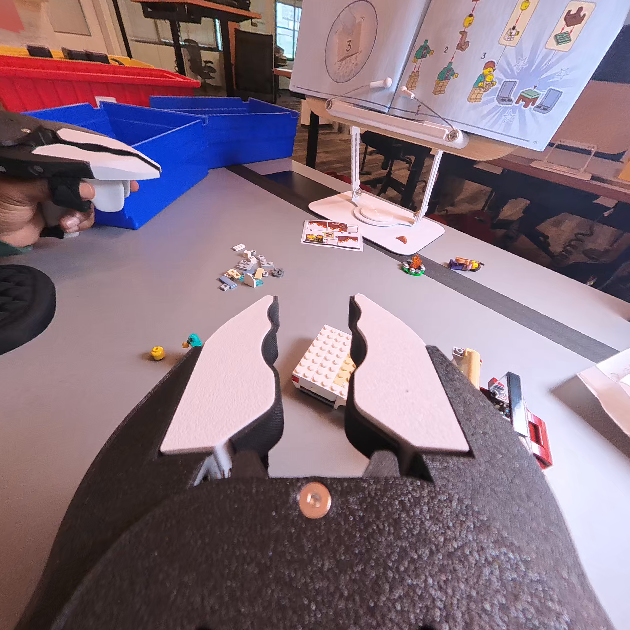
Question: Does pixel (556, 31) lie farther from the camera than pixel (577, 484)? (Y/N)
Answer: Y.

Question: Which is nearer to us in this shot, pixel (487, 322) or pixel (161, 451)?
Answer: Between pixel (487, 322) and pixel (161, 451), the one that comes first in depth is pixel (161, 451).

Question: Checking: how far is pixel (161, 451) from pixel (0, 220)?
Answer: A straight line from pixel (161, 451) to pixel (0, 220) would be 34.6 cm long.

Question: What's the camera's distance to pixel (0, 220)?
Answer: Relative to the camera, pixel (0, 220) sits at a depth of 25.1 cm.

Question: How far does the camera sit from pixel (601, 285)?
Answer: Seen from the camera, pixel (601, 285) lies at a depth of 142.0 cm.

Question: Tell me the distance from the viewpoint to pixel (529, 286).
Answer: The picture puts pixel (529, 286) at a depth of 39.0 cm.

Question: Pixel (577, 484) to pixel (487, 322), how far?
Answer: As the crow flies, pixel (577, 484) to pixel (487, 322) is 17.1 cm.

